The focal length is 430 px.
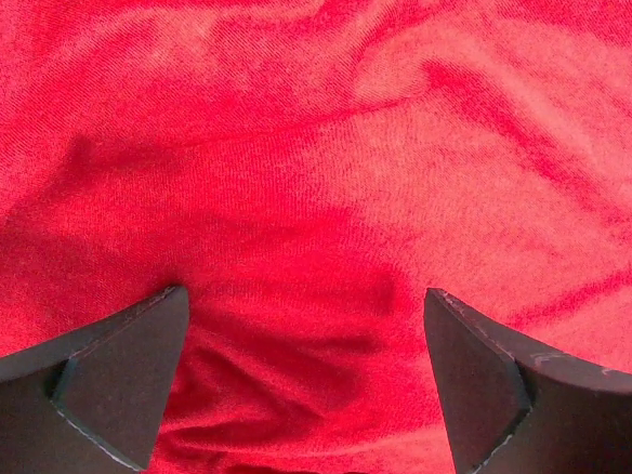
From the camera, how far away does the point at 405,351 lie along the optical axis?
18.1 centimetres

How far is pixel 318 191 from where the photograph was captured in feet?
0.493

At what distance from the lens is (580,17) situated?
0.155 m

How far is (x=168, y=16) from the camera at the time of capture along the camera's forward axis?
0.123 meters

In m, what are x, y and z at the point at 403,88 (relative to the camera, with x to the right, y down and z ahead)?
(0.030, -0.051, 0.147)

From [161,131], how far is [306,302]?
0.079 m

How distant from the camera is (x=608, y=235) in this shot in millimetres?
192

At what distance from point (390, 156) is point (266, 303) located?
0.070 metres

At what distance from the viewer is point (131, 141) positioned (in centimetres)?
12.9

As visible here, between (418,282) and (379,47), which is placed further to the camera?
(418,282)

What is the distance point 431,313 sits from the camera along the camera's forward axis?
0.453 ft

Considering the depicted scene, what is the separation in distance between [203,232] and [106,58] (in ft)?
0.191

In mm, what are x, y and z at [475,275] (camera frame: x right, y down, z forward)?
(68, 16, 180)

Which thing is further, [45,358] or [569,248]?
[569,248]

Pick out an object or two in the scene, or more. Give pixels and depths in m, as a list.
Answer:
- red shirt [338, 180]: 0.151 m

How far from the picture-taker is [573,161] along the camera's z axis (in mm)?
174

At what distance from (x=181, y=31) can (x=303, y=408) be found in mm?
147

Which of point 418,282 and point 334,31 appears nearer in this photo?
point 334,31
